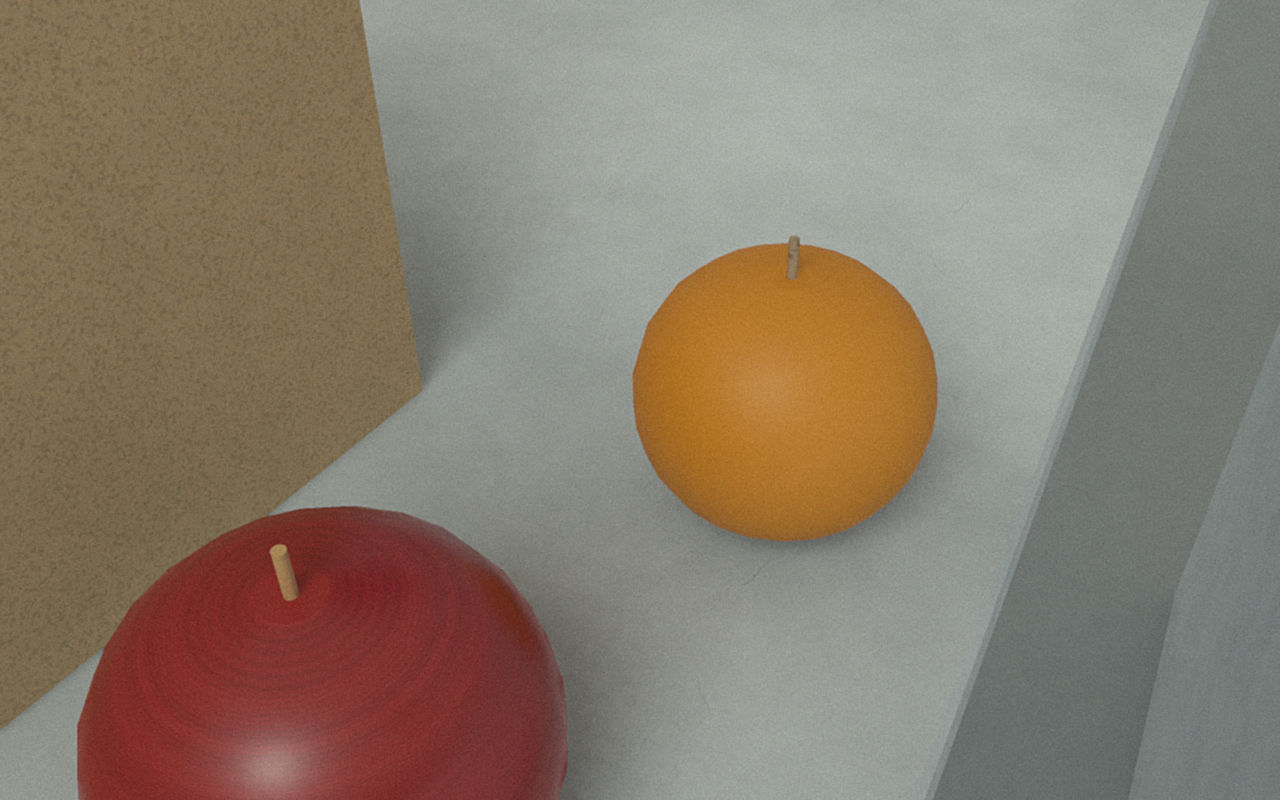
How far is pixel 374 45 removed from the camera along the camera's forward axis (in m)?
0.536

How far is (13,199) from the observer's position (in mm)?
233

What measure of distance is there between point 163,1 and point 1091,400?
1.719 m

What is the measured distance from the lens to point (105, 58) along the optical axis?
0.784 feet

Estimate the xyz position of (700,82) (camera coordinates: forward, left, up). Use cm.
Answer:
(50.6, -2.4, 12.6)

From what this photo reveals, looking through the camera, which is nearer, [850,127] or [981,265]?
[981,265]

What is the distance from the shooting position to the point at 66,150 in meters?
0.239

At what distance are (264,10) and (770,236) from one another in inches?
7.80

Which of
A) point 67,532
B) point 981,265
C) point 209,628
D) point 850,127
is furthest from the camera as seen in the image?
point 850,127

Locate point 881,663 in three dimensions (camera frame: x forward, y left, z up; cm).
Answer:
(28.7, -5.4, -5.9)

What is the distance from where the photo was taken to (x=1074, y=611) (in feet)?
4.953

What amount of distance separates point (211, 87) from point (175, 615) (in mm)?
115

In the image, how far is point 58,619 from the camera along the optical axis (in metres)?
0.279

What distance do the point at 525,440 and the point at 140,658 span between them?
0.508 ft

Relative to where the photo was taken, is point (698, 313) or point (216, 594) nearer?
point (216, 594)

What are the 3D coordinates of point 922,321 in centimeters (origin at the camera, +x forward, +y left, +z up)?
(38.4, -8.5, 2.4)

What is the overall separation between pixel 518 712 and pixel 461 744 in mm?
13

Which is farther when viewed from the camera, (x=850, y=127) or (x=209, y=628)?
(x=850, y=127)

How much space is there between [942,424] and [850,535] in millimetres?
51

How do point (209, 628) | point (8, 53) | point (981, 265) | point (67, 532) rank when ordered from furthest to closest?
point (981, 265), point (67, 532), point (8, 53), point (209, 628)

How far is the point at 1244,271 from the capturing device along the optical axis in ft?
6.677

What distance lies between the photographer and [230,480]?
1.012ft

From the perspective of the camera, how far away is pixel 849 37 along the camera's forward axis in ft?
1.755
